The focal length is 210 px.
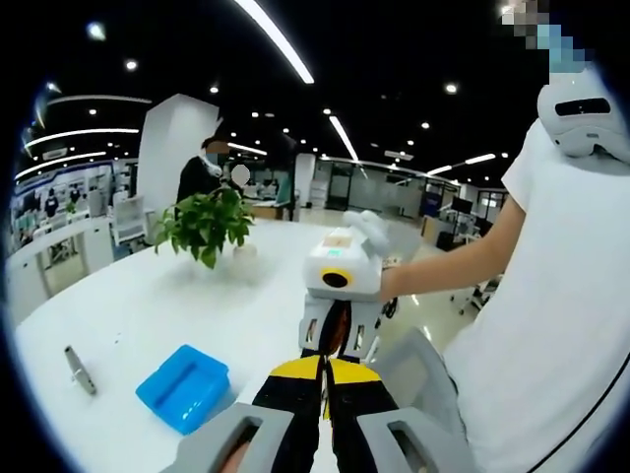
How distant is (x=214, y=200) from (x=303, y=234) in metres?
0.838

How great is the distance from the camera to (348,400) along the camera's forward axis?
0.211 ft

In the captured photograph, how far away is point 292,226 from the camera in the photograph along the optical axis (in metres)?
1.605

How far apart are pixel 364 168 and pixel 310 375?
538.5cm

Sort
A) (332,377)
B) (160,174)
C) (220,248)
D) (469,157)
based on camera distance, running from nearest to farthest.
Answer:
1. (332,377)
2. (220,248)
3. (160,174)
4. (469,157)

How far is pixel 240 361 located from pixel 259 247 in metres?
0.755

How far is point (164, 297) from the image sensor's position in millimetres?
517

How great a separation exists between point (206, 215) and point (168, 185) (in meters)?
2.946

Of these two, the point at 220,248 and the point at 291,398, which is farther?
the point at 220,248

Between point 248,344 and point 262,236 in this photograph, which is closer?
point 248,344

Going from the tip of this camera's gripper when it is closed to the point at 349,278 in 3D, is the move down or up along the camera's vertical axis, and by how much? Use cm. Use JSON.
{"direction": "up", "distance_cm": 4.0}

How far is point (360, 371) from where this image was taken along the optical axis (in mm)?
87

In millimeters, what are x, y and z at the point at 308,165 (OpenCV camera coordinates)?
(-464, -2319, 4912)

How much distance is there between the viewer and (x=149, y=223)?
1.965 metres

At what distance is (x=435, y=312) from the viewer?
2047mm

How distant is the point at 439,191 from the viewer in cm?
487.0

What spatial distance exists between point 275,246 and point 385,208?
447.2cm

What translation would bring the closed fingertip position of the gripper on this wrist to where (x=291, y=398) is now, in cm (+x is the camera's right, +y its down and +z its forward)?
(-1.6, -0.6, -5.3)

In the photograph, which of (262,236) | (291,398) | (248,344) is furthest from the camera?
(262,236)

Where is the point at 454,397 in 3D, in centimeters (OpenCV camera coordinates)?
(18.5, 20.5, 20.7)

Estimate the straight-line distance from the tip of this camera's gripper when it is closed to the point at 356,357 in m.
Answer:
0.076

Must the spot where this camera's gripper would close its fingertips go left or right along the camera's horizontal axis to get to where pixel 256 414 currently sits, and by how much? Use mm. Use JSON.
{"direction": "left", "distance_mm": 26}

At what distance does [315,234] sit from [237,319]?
102.5 centimetres

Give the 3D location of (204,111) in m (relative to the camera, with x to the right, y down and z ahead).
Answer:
(-2.118, -2.496, 2.470)

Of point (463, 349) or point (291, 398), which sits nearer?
point (291, 398)

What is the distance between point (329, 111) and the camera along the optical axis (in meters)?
3.337

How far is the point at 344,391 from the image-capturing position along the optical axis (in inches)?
2.78
